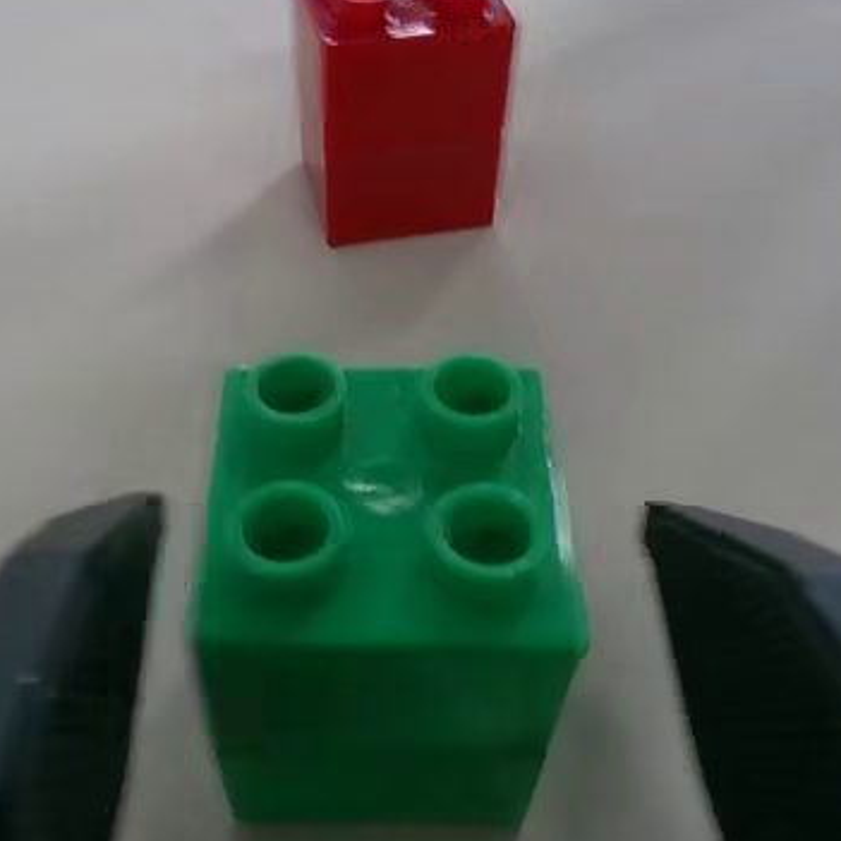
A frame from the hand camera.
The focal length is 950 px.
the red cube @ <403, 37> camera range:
14.6 cm
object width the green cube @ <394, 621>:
3.2 cm
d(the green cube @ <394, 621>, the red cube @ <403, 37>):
10.4 cm
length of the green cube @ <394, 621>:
4.6 cm
